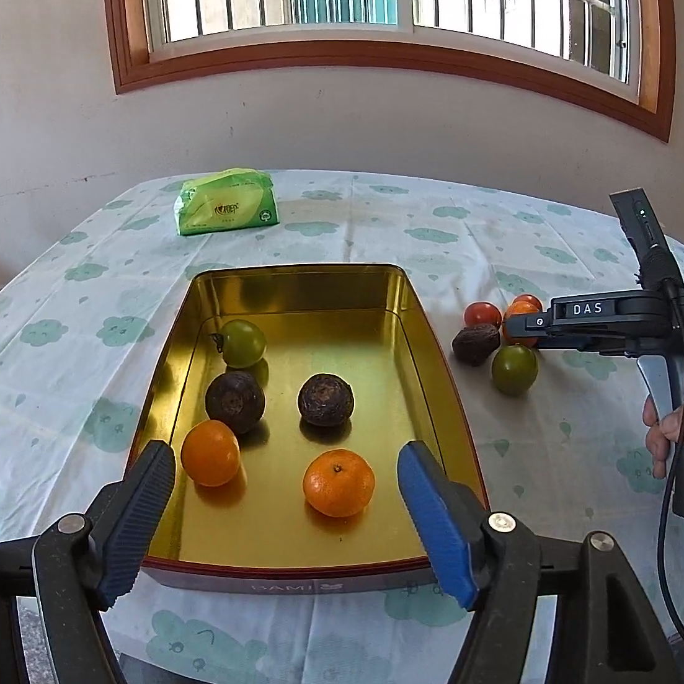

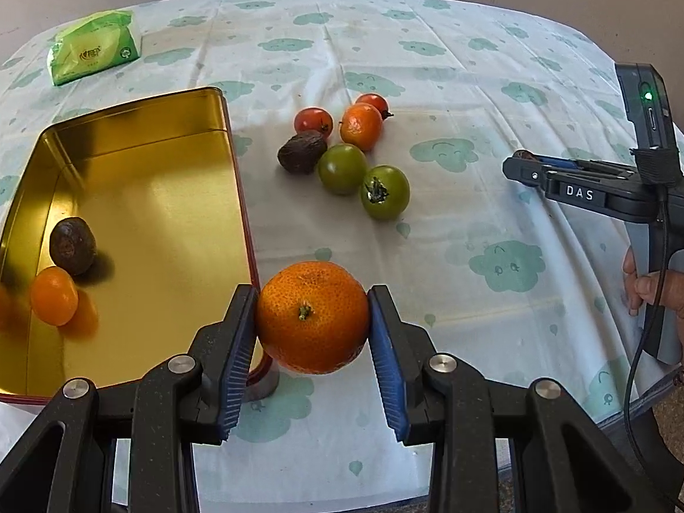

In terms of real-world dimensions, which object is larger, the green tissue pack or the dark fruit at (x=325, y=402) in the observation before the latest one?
green tissue pack
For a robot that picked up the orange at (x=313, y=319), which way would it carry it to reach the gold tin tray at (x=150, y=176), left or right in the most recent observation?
left
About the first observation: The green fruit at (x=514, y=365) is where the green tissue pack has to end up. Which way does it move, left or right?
right
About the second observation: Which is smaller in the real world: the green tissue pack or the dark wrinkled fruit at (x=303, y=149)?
dark wrinkled fruit
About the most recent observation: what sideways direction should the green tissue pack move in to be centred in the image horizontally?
right
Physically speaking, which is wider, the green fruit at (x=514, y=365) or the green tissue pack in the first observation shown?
green tissue pack
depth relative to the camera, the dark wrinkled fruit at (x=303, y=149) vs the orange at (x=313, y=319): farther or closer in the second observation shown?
farther
